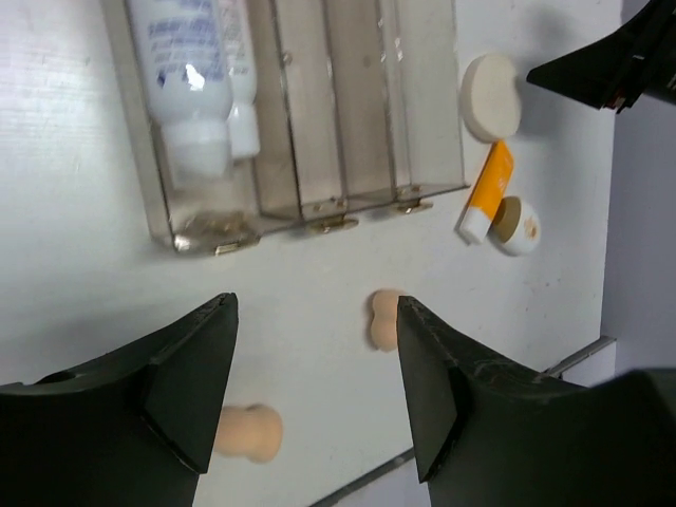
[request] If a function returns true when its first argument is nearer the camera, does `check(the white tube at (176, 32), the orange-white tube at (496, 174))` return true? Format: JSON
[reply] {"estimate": "yes"}
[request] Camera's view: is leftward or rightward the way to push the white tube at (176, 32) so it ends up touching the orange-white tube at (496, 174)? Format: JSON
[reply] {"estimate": "rightward"}
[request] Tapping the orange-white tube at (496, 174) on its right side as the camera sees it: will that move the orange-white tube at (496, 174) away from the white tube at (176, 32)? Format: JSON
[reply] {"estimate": "no"}
